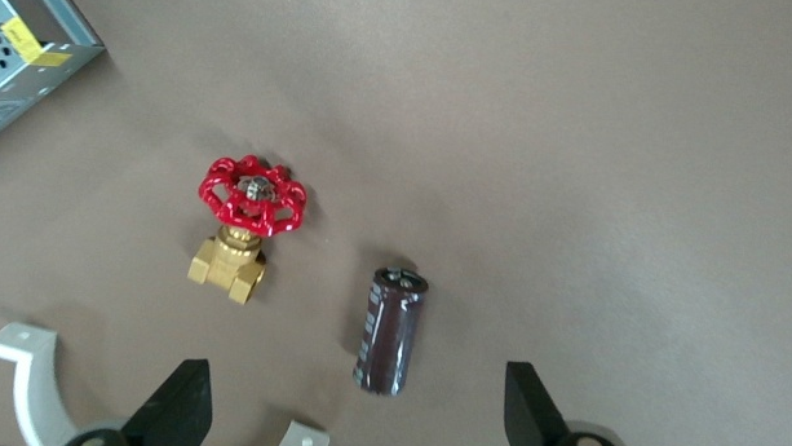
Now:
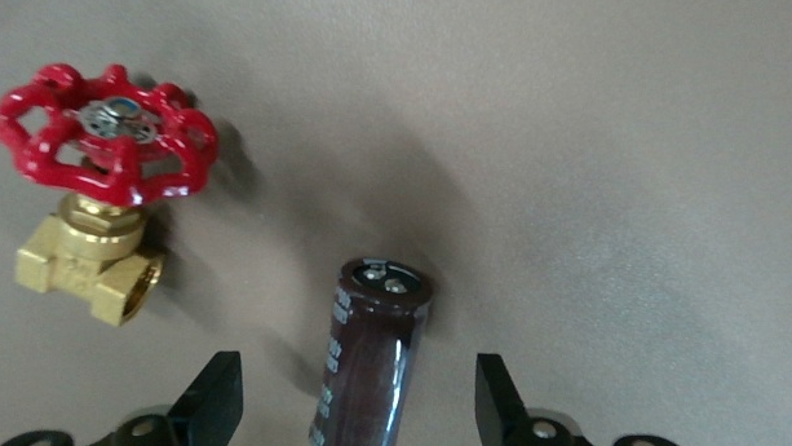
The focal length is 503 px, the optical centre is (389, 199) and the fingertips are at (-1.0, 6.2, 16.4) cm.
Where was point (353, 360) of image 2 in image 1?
[379, 326]
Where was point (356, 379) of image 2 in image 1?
[381, 337]
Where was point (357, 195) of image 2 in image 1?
[385, 228]
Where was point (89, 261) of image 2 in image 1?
[231, 266]
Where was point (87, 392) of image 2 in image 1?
[215, 347]
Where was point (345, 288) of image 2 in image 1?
[377, 283]
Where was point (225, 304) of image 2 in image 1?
[303, 292]
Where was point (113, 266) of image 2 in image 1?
[243, 269]
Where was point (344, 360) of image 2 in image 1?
[375, 326]
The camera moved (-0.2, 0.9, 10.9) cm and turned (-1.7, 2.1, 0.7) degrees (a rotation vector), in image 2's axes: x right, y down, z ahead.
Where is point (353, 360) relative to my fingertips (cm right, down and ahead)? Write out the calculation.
Match in image 1: (379, 326)
Lens distortion: small
Corrected for the turn = (379, 326) rotated by (1.7, -2.1, -0.7) degrees = (362, 311)
Parallax in y = 311 - 360 = -49 px
Pixels from centre = 311 - 199 = 112 px
Depth = (focal length * move down - pixels from centre * move ahead) / parallax = (503 * 0.9 - 112 * 10.9) / (-49) = (452.7 - 1220.8) / (-49) = -768.1 / (-49) = 15.7 cm
Right of the camera = (x - centre x) * depth / focal length = (353 - 389) * 15.7 / 503 = -1.1 cm
Down from the camera = (y - centre y) * depth / focal length = (360 - 199) * 15.7 / 503 = 5.0 cm
Offset = (right, down, depth) - fingertips = (-1.1, 5.0, 15.7) - (-1.0, 6.2, 16.4) = (-0.1, -1.2, -0.7) cm
Would the fingertips close on that exact spot? maybe
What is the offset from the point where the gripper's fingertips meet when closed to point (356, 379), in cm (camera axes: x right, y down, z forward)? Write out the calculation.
Match in image 1: (381, 337)
Lens distortion: small
Corrected for the turn = (381, 337) rotated by (1.7, -2.1, -0.7) degrees = (364, 321)
Parallax in y = 321 - 379 = -58 px
Pixels from centre = 321 - 199 = 122 px
Depth = (focal length * move down - pixels from centre * move ahead) / parallax = (503 * 0.9 - 122 * 10.9) / (-58) = (452.7 - 1329.8) / (-58) = -877.1 / (-58) = 15.1 cm
Right of the camera = (x - centre x) * depth / focal length = (356 - 389) * 15.1 / 503 = -1.0 cm
Down from the camera = (y - centre y) * depth / focal length = (379 - 199) * 15.1 / 503 = 5.4 cm
Offset = (right, down, depth) - fingertips = (-1.0, 5.4, 15.1) - (-1.0, 6.2, 16.4) = (0.0, -0.8, -1.3) cm
Would the fingertips close on that exact spot? yes
